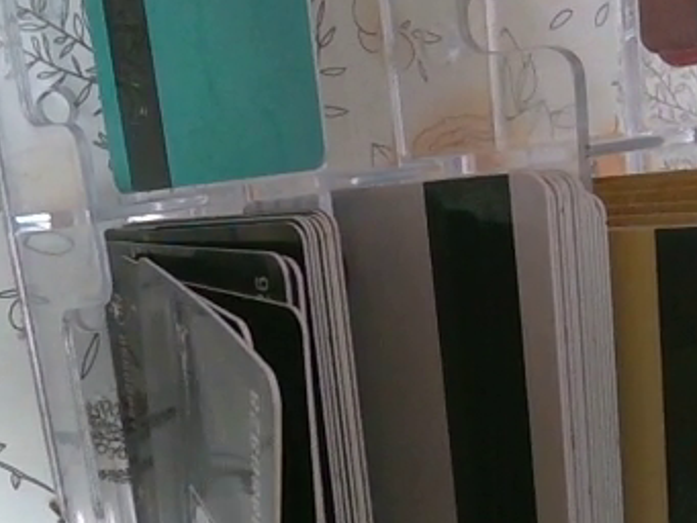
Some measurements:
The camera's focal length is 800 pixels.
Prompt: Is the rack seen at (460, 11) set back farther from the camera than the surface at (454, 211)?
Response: yes

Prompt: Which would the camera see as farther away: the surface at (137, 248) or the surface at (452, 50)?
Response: The surface at (452, 50) is deeper.

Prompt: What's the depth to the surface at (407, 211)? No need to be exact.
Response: It's about 10 cm away.

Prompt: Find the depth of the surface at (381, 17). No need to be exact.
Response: It's about 18 cm away.

